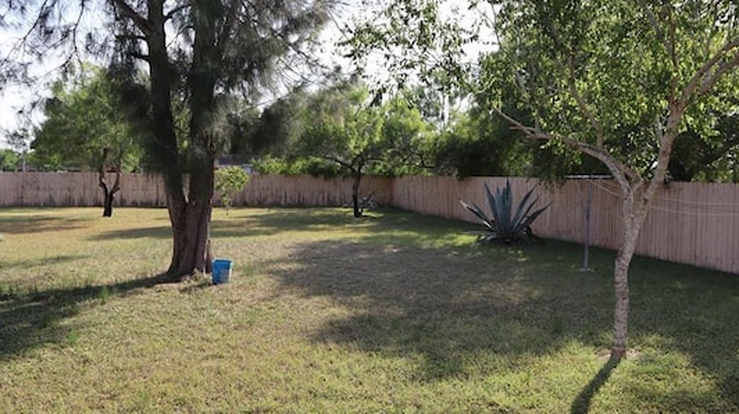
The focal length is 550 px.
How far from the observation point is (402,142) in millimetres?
18891

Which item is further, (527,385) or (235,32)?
(235,32)

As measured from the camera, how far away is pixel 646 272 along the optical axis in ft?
24.2

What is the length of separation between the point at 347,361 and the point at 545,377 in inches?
56.1

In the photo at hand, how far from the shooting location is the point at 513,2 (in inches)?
152

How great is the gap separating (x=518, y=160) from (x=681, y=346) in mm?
10086

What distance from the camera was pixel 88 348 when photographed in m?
4.64

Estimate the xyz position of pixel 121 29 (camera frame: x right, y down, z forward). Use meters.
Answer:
(-2.94, -2.11, 6.72)

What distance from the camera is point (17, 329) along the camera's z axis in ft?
17.0

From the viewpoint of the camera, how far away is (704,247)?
7693mm

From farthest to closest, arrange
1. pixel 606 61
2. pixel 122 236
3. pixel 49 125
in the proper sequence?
pixel 49 125 → pixel 122 236 → pixel 606 61

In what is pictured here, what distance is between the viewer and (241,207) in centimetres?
2354

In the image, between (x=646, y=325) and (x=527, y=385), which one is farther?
(x=646, y=325)

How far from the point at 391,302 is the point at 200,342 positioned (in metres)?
2.14

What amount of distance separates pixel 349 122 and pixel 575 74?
14081 millimetres

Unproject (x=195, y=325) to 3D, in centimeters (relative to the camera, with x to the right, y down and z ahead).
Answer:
(-162, 111, 525)

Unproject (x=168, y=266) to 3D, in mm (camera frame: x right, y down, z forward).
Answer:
(-2991, 883, 8405)

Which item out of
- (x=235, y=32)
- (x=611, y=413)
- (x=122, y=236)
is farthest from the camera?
(x=122, y=236)

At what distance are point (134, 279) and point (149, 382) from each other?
12.8 ft

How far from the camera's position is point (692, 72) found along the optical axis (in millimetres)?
3591

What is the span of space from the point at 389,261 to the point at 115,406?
567 centimetres

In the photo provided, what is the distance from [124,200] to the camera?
23581 mm

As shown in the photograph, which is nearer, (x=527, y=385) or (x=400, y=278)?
(x=527, y=385)
